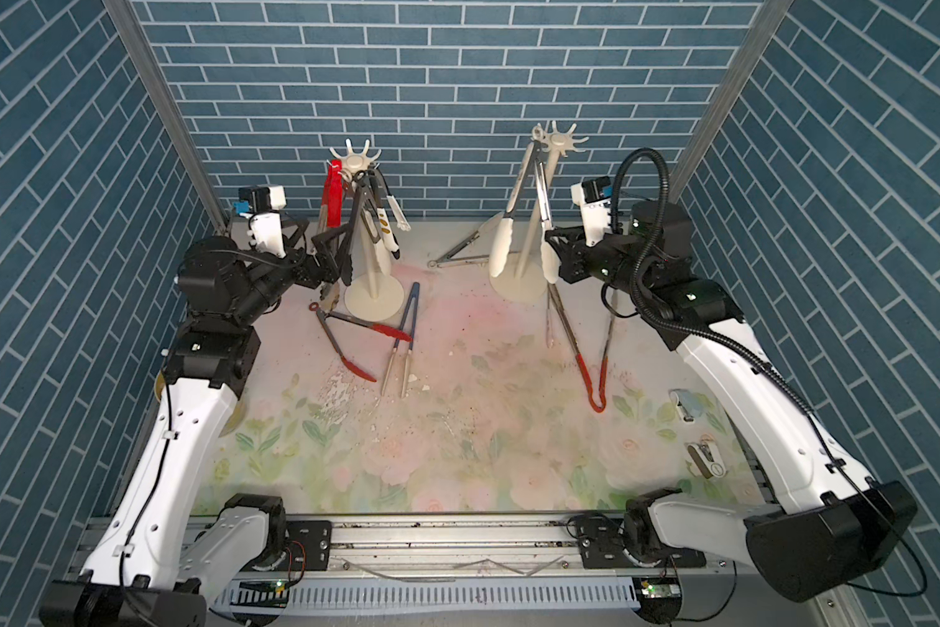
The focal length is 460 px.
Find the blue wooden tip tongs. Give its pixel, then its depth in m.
(415, 287), 1.081 m
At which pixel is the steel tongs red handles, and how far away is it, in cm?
(600, 406), 90.2 cm
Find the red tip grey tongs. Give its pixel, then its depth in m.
(391, 332), 0.999 m
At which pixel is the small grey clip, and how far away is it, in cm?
(701, 460), 82.2 cm
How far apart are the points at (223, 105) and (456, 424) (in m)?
0.842
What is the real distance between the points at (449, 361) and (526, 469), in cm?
25.7
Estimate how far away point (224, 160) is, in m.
1.120
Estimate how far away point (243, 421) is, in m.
0.883
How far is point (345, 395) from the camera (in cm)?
92.0
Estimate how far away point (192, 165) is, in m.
1.107
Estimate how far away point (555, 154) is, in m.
0.813
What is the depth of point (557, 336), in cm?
100.4
